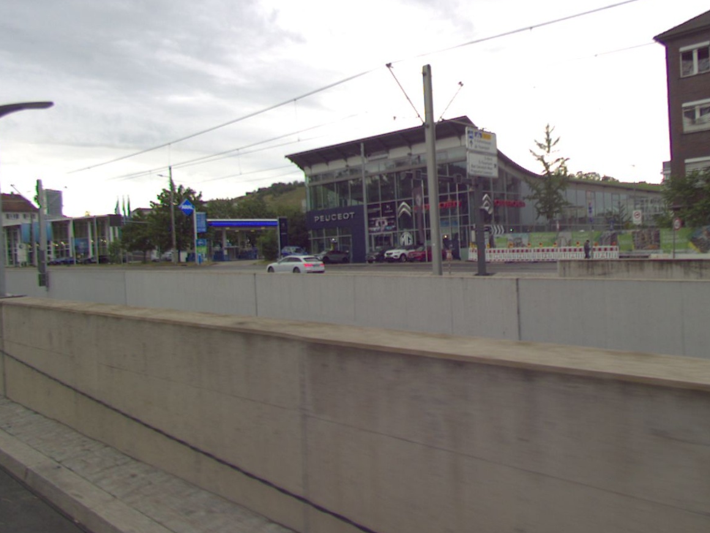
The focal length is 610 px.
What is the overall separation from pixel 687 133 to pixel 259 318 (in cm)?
3417

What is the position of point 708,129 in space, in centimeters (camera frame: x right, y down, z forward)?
(2411, -907, 3873)

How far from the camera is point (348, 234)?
73.2 metres

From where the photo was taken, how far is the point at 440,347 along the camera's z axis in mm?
14593

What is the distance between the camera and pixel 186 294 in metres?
24.1

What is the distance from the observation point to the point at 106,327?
30.2m

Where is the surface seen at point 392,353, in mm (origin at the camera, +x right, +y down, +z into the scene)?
(1001, 2196, 15889)

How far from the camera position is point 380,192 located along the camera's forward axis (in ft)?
203

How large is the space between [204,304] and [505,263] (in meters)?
28.2

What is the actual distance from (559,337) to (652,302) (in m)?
2.10

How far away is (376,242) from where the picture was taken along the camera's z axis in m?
64.2

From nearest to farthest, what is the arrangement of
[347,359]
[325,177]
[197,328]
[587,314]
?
1. [587,314]
2. [347,359]
3. [197,328]
4. [325,177]

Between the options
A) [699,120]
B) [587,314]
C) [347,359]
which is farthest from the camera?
[699,120]

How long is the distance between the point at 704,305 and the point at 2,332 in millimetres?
10079

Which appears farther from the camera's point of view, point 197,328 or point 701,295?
point 197,328

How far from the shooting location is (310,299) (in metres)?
18.4

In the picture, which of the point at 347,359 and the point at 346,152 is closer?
the point at 347,359

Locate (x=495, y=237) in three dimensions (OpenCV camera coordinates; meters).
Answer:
(11.36, -2.30, 48.30)

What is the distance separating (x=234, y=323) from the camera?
21674 millimetres

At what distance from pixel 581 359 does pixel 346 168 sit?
54.5m

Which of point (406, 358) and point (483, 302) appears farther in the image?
point (406, 358)

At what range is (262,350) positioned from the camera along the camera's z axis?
2047 cm

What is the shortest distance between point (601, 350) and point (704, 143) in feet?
114
